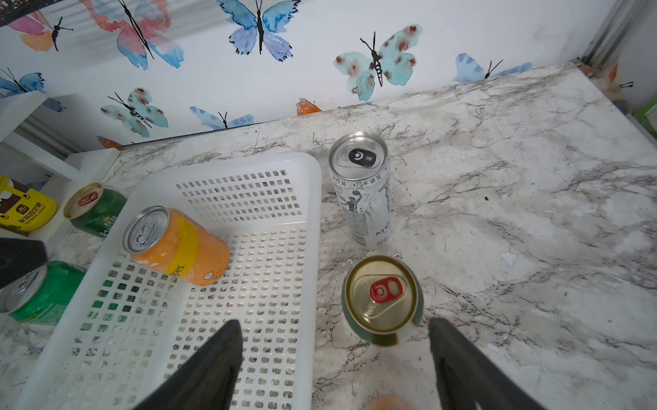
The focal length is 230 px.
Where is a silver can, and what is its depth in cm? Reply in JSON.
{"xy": [359, 161], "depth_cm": 20.2}
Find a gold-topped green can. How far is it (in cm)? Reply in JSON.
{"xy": [382, 291], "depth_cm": 17.3}
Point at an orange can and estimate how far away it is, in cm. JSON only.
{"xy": [167, 242], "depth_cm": 23.8}
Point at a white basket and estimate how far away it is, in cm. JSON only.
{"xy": [117, 346], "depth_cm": 25.0}
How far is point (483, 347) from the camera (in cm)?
23.3
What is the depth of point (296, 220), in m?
0.346
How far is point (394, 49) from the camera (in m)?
0.400
